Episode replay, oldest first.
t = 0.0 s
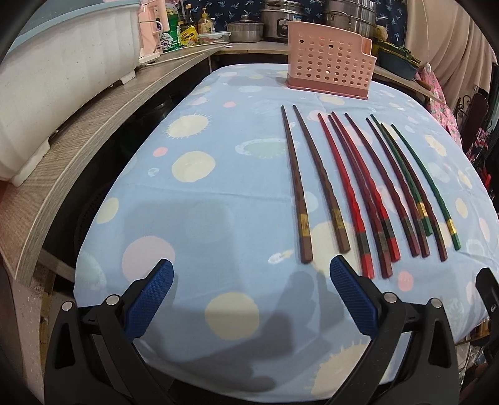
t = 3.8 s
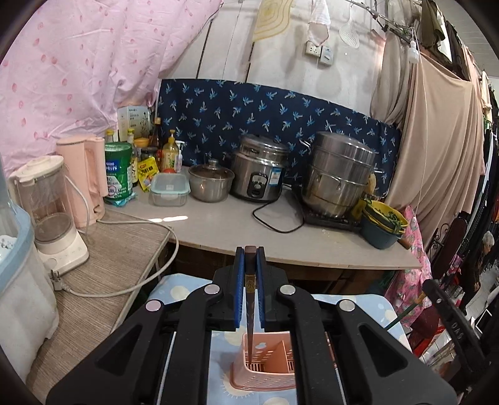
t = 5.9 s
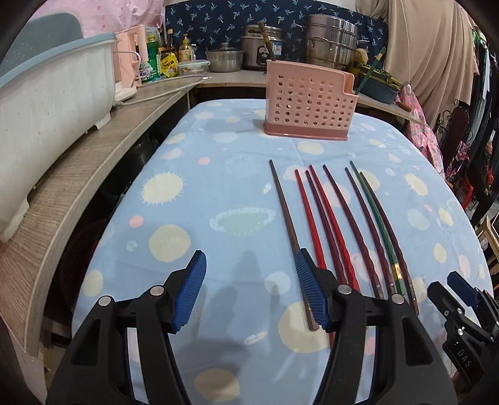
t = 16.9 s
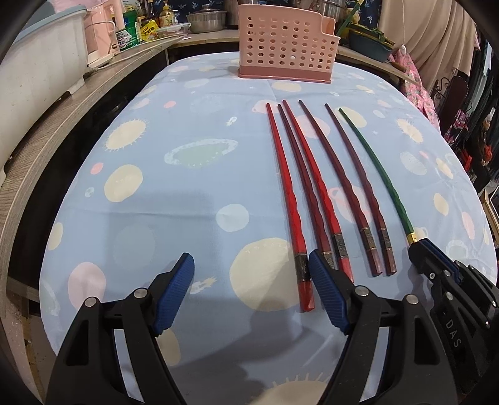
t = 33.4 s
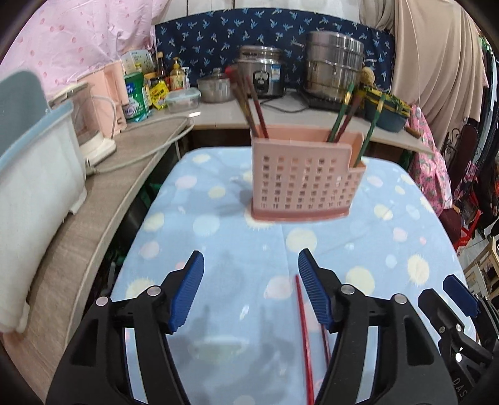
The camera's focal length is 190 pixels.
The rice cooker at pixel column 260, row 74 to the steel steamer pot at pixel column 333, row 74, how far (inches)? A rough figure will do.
12 inches
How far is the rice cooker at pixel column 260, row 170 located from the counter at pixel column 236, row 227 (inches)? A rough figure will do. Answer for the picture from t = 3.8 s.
10 inches
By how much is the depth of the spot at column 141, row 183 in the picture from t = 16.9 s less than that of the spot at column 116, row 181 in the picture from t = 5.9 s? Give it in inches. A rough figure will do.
12 inches
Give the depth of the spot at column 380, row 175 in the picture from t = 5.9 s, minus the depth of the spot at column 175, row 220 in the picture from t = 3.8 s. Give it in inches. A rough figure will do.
-12 inches
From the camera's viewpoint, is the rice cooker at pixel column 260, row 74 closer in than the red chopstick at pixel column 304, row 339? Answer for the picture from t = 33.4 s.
No
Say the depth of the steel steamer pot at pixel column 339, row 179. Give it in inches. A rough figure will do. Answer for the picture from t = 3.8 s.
26 inches
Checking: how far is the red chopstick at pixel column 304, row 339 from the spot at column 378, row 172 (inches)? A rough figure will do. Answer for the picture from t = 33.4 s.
18 inches
